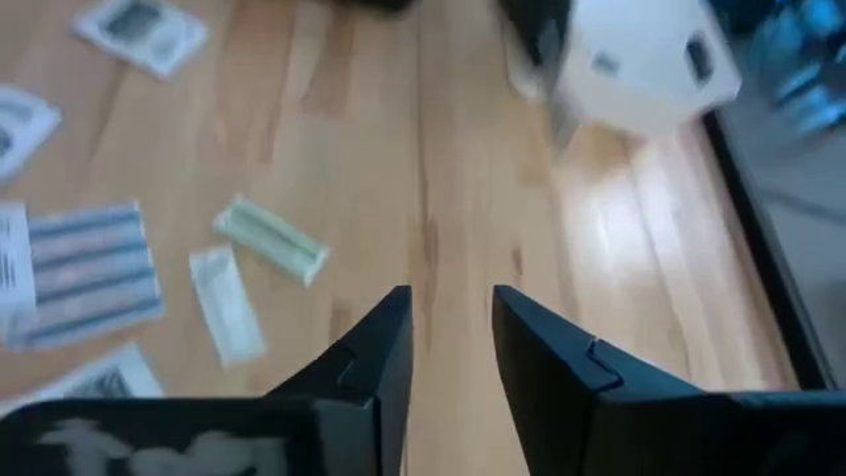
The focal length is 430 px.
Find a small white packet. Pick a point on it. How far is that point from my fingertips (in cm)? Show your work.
Where the fingertips would meet: at (463, 308), depth ≈ 10.9 cm
Small white packet: at (221, 295), depth ≈ 21.9 cm
Ahead = object depth − fingertip depth = 21.9 − 10.9 = 11.0 cm
Right of the fingertips ≈ -11.2 cm
Down from the fingertips ≈ 1.2 cm
Distance = √(ahead² + right² + down²) = √(11.0² + (-11.2)² + 1.2²) = 15.7 cm
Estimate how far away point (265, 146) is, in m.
0.263
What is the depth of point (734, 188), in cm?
44.4
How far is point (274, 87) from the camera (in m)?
0.284
